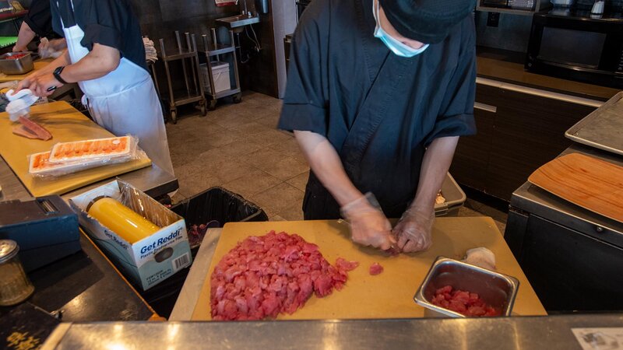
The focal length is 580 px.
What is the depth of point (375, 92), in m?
1.273
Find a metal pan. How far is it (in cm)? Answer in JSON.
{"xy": [467, 281], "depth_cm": 108.1}
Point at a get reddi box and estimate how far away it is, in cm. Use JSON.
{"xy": [146, 250], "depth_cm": 127.5}
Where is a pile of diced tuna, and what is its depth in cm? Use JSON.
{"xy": [272, 278], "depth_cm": 117.3}
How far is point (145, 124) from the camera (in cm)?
242.7
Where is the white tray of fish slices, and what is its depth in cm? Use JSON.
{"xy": [93, 149], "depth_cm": 165.9}
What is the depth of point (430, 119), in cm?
133.9
